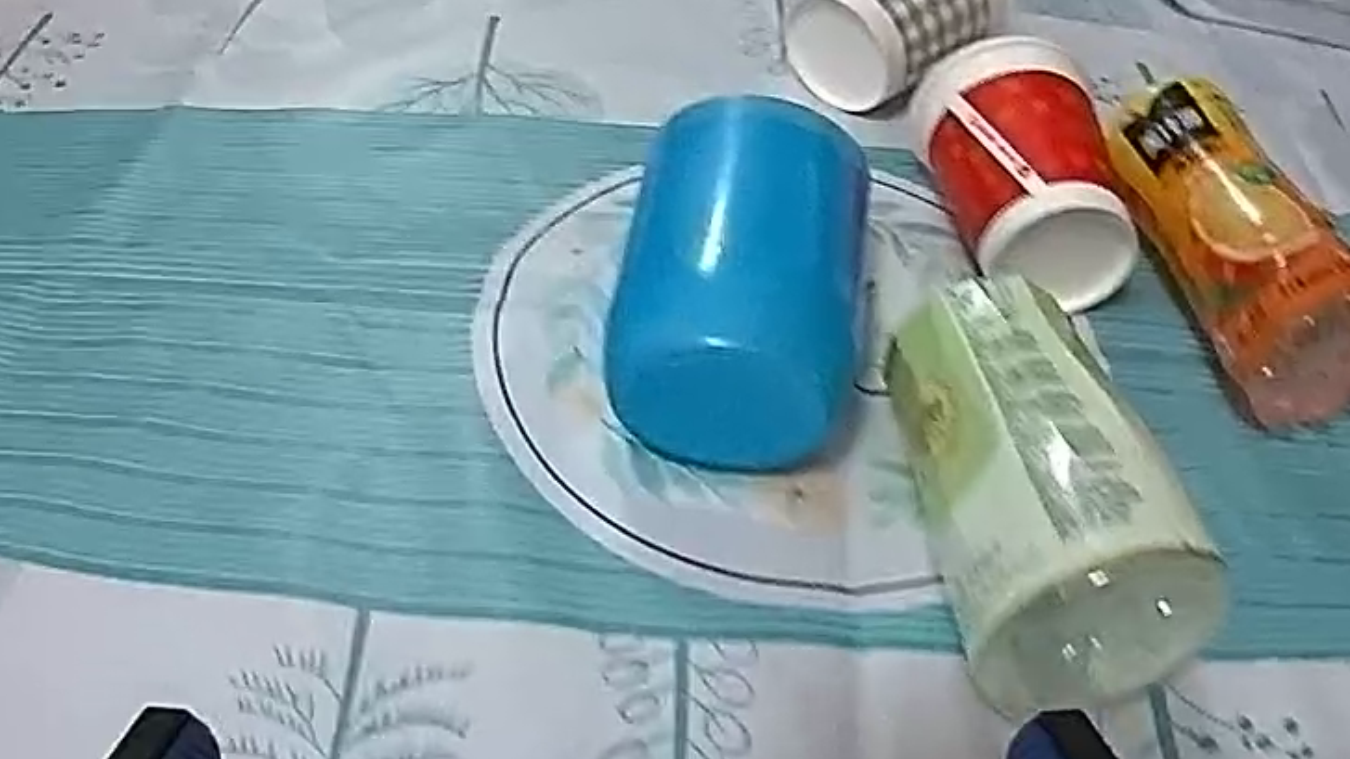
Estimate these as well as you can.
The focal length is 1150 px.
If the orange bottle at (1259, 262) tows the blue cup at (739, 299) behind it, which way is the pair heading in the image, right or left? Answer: right
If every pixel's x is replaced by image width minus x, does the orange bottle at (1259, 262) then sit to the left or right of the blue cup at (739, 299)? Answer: left
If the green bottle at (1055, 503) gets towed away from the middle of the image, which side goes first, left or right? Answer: right
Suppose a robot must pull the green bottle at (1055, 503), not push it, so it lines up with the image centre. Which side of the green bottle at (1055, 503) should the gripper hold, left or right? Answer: left
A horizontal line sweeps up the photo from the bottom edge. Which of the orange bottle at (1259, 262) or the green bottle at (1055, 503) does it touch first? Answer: the green bottle
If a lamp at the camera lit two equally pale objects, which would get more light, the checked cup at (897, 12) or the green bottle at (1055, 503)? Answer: the green bottle
